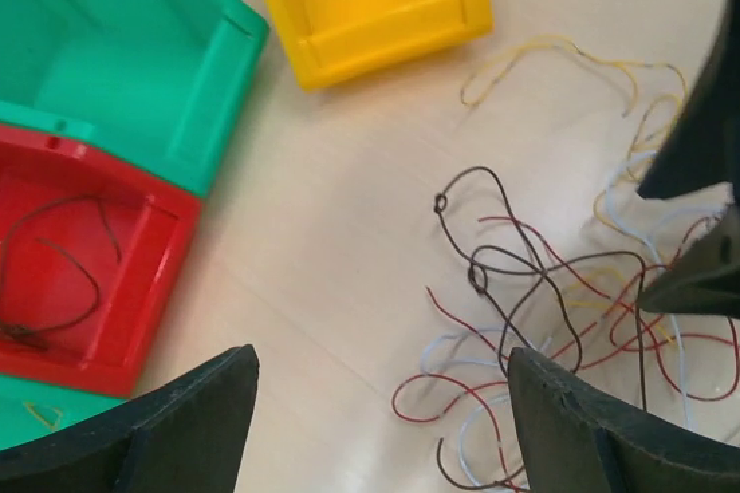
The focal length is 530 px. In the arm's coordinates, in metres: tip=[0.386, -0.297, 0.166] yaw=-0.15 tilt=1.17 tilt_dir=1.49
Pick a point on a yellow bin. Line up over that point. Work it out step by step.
Yellow bin: at (420, 4)
Spot straight below the gripper: (436, 399)
Offset right in the picture: about 0.002 m
Offset up in the picture: about 0.212 m
Picture right, in the arm's axes = (cos(yaw), sin(yaw)) = (cos(-0.15), sin(-0.15)) = (0.989, -0.149)
Picture up, in the arm's axes = (-sin(yaw), cos(yaw)) = (0.149, 0.989)
Move = offset right * picture right + offset up * picture up = 0.002 * (0.989, -0.149) + 0.212 * (0.149, 0.989) = (0.034, 0.209) m
New position = tip + move = (0.386, -0.297) + (0.034, 0.209) = (0.420, -0.088) m
Distance to move = sqrt(0.034^2 + 0.209^2) = 0.212 m
Lined up to begin with (within 0.02 m)? 0.212 >= 0.02, so no
